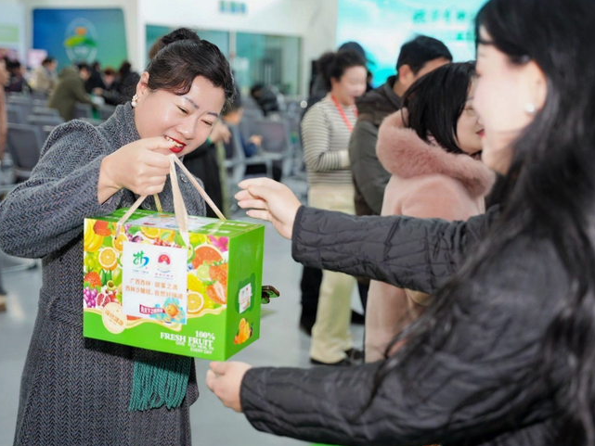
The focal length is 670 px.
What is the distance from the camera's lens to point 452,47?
9.20 m

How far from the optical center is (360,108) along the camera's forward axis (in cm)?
314

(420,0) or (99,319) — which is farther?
(420,0)

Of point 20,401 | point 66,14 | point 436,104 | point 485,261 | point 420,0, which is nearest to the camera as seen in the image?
point 485,261

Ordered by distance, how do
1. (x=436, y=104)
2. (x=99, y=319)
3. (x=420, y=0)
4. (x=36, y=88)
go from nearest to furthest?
1. (x=99, y=319)
2. (x=436, y=104)
3. (x=420, y=0)
4. (x=36, y=88)

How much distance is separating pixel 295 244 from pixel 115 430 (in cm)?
59

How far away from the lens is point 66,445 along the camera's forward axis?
1413 millimetres

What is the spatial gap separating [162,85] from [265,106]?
10.1 metres

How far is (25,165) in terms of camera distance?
5787 mm

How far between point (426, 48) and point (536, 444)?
7.80 ft

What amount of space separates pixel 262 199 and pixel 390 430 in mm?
606

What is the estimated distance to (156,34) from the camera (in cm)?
1482

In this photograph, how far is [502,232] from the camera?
2.63 ft

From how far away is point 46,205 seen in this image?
121cm

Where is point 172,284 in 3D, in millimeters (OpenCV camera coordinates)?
(-217, 106, 1166)

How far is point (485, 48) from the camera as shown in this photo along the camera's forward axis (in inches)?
35.2

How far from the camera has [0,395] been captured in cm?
310

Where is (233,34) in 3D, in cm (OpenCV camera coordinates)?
(-152, -447, 1600)

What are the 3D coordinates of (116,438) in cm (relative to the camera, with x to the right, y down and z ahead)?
(-38, 45, 142)

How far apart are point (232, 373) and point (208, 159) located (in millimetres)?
2715

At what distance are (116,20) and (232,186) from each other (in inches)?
377

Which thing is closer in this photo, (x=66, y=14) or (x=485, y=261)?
(x=485, y=261)

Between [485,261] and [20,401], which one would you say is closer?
[485,261]
